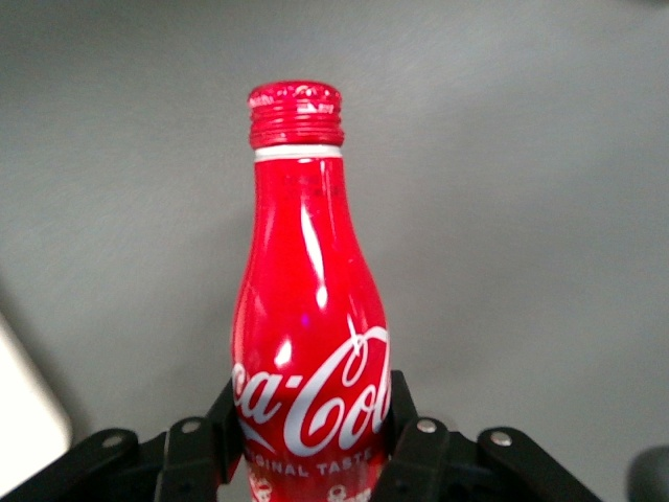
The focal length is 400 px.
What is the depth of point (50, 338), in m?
0.277
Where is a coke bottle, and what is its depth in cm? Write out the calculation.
Location: (309, 335)
Edge pixels: (240, 291), (376, 291)
Apparent size = 376 - 240 = 136 px
Real size: about 4.1 cm
Distance from the camera = focal length * real size / apparent size = 400 * 4.1 / 136 = 12.1 cm
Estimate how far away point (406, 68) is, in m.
0.275
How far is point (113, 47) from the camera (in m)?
0.250
